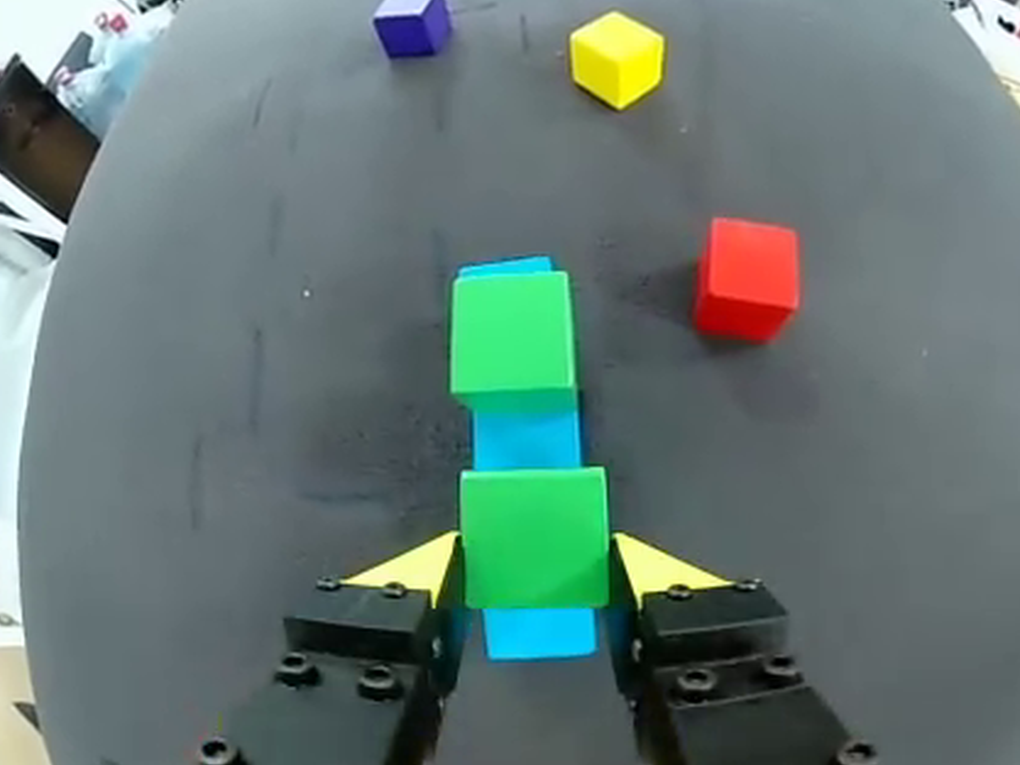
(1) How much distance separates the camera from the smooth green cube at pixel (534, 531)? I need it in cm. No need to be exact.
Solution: 10 cm.
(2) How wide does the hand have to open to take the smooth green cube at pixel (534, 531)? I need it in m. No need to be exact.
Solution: 0.03 m.
